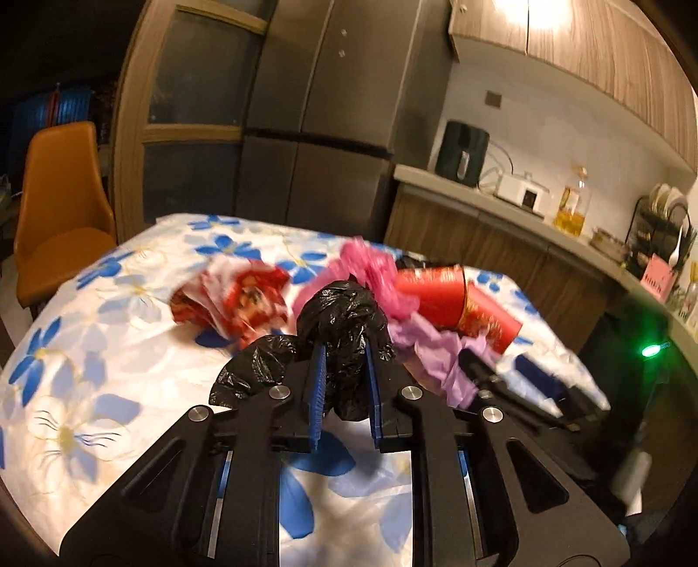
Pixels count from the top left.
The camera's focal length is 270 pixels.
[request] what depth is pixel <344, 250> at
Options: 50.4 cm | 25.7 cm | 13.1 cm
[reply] 25.7 cm
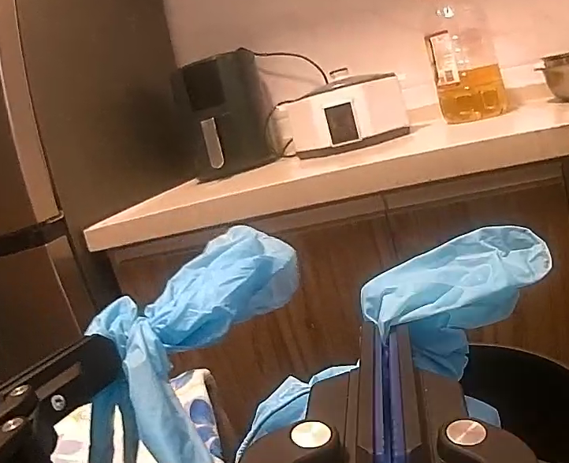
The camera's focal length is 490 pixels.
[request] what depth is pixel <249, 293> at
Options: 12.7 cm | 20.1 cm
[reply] 20.1 cm
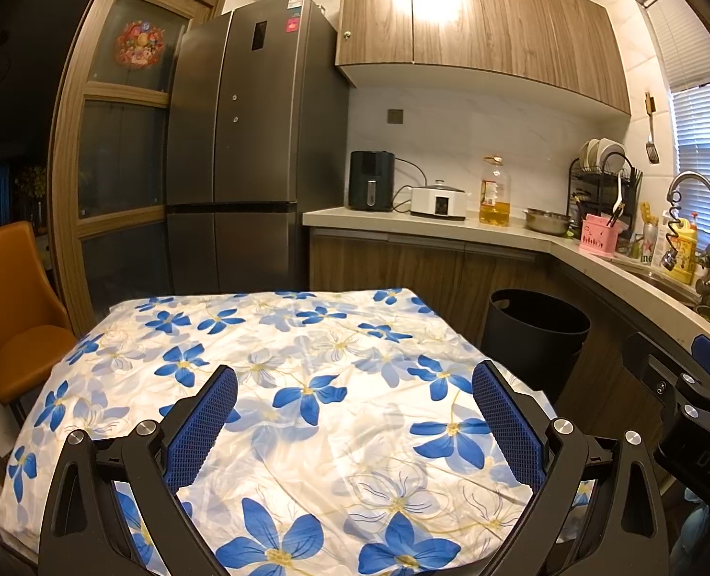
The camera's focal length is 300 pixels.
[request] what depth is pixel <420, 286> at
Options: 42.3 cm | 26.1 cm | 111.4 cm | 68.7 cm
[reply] 111.4 cm
